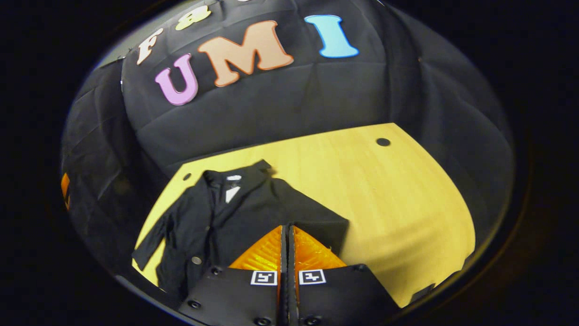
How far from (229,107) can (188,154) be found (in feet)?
1.218

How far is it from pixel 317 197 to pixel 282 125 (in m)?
0.406

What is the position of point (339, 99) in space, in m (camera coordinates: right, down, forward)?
(0.184, -0.267, 0.514)

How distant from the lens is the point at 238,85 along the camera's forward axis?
490mm

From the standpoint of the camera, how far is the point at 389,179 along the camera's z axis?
0.263m

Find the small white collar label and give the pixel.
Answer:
[232, 193]

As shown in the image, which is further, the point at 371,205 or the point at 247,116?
the point at 247,116

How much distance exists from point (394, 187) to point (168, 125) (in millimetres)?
899

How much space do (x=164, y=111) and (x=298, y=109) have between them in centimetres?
63.3

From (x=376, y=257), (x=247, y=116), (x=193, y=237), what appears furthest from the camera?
(x=247, y=116)

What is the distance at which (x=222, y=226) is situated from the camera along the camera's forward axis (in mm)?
247

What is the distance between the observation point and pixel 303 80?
0.479m

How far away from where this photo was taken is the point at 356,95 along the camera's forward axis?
49.5 cm

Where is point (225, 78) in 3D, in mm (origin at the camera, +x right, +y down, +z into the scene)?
(-232, -367, 469)

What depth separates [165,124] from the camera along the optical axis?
56.7 cm

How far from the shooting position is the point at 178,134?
61.1 centimetres

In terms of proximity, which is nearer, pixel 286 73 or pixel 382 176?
pixel 382 176

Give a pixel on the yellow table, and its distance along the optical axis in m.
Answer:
(390, 195), 0.231 m

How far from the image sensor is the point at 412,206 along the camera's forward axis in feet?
0.643
